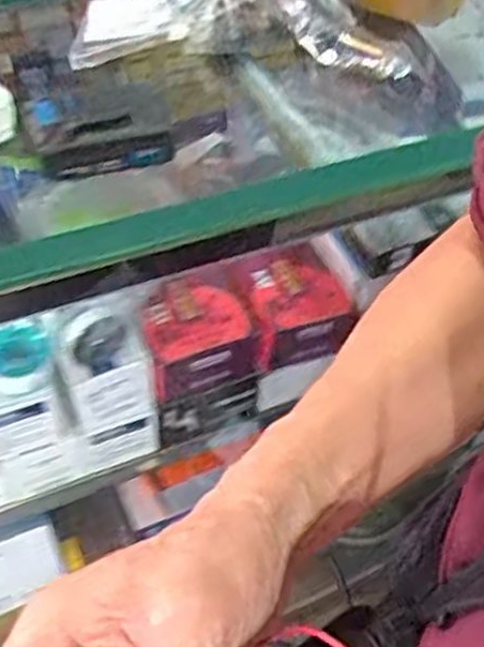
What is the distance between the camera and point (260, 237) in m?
0.681

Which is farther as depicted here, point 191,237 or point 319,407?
point 191,237

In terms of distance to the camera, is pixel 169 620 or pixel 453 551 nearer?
pixel 169 620

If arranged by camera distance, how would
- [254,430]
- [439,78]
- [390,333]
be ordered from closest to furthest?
1. [390,333]
2. [254,430]
3. [439,78]

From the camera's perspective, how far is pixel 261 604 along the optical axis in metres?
0.282

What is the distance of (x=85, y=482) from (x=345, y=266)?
0.327 meters

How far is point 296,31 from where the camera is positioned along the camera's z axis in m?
0.853

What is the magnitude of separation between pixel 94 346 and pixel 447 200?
1.188 feet

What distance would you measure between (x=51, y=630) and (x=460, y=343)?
21.7cm

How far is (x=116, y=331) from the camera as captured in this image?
0.688 m

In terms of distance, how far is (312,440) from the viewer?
341 millimetres

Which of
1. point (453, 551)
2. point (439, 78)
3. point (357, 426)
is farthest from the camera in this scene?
point (439, 78)

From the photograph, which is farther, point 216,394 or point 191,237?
point 216,394

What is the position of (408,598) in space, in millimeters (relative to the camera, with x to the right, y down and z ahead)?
(101, 166, 496)

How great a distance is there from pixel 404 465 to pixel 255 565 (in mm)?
111

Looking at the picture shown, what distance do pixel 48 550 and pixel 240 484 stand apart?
0.598 meters

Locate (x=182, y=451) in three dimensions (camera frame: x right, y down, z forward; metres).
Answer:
(-0.060, 0.130, 0.849)

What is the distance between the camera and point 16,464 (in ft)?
2.464

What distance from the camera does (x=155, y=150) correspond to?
27.50 inches

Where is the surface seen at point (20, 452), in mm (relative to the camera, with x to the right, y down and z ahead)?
(-194, 114, 743)

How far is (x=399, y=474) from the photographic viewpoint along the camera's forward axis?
371 millimetres

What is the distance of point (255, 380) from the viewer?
823 mm

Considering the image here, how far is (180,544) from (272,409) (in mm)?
583
